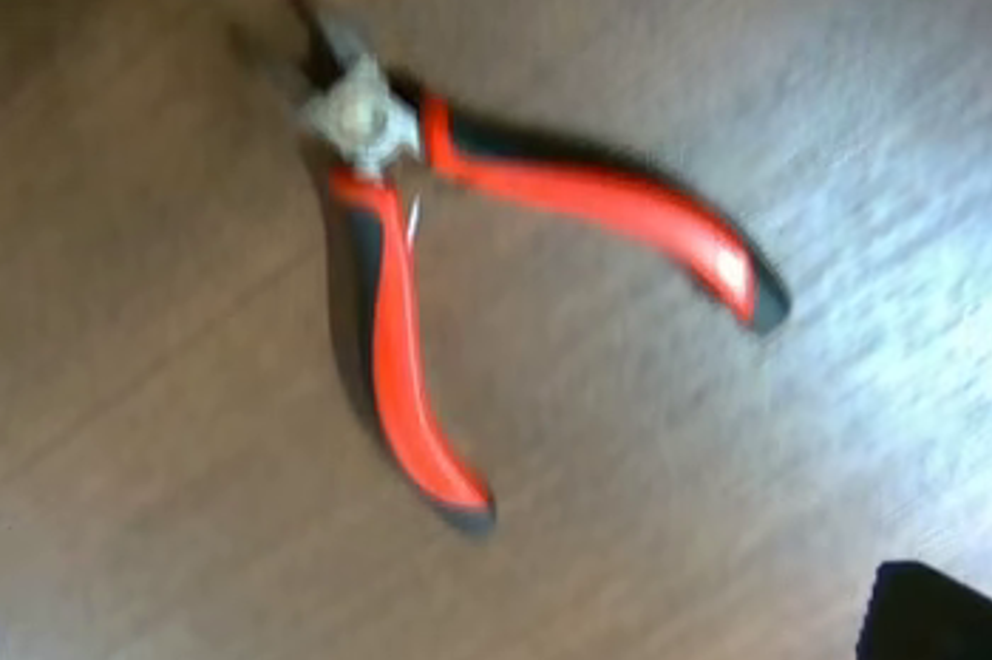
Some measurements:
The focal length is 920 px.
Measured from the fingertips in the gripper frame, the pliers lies 1 centimetre left, 3 centimetres up and 8 centimetres forward.
